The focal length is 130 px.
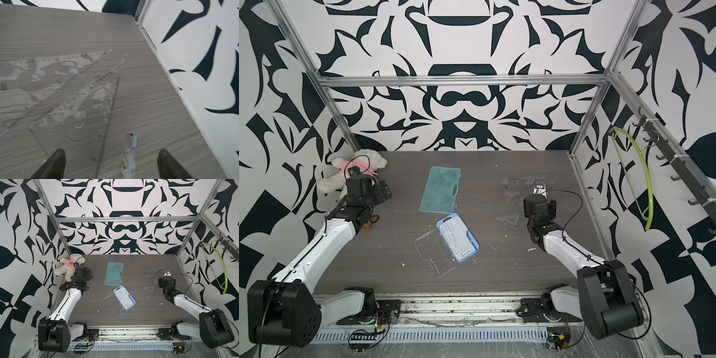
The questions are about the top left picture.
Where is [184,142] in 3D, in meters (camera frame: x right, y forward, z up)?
(0.124, 0.257, -0.094)

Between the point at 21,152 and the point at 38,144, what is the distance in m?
0.02

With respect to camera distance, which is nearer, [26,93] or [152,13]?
[26,93]

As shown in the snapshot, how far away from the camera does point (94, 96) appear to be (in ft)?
0.83

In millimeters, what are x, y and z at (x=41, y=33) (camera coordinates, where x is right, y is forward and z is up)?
(-193, 303, 129)

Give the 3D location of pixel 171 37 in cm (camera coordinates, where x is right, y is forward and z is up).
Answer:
(16.0, 39.6, 15.2)

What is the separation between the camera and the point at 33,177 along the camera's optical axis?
0.188 ft

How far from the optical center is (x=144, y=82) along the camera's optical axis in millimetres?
313

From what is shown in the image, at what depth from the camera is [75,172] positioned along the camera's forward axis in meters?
0.19

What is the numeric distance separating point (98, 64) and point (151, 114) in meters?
0.16

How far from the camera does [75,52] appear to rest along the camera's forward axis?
30.0cm

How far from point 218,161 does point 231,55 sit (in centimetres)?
20.0

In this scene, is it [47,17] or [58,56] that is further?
[47,17]

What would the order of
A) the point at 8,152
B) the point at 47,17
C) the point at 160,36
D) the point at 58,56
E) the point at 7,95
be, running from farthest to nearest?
the point at 160,36, the point at 47,17, the point at 58,56, the point at 7,95, the point at 8,152

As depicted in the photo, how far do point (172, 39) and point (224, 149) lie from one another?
295 millimetres

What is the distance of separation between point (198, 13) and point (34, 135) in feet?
1.39

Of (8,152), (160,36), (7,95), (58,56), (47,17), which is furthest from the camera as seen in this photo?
(160,36)

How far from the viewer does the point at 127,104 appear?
0.27 m

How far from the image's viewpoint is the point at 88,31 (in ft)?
1.17

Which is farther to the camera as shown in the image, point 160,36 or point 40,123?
point 160,36

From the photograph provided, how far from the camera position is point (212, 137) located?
328 millimetres

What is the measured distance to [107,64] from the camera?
30.7 centimetres

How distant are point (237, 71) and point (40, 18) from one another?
0.49 m
